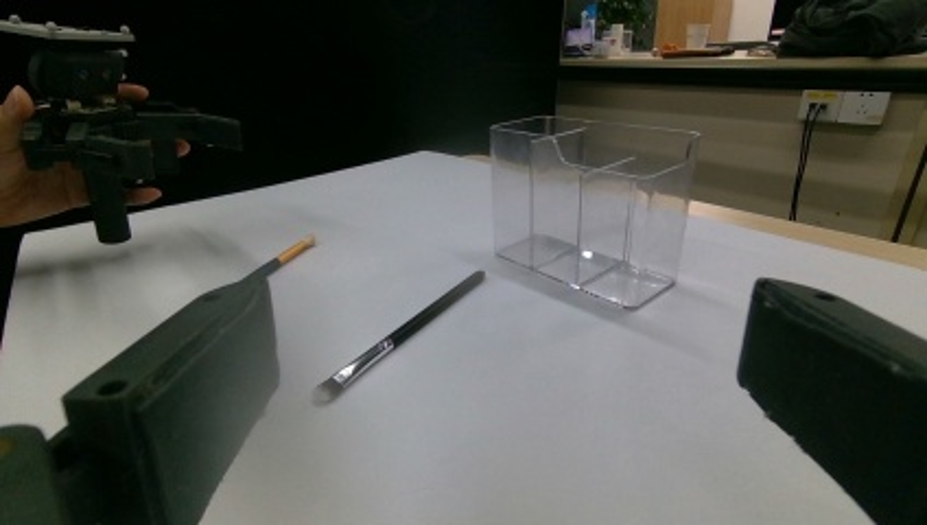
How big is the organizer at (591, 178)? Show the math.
Actual size ≈ 13.1 cm
Edges: (493, 201), (685, 222)
Size in the image = √((685 - 493)² + (222 - 201)²) = 193 px
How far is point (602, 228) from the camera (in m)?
0.285
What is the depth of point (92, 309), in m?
0.327
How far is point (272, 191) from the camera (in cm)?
58.0
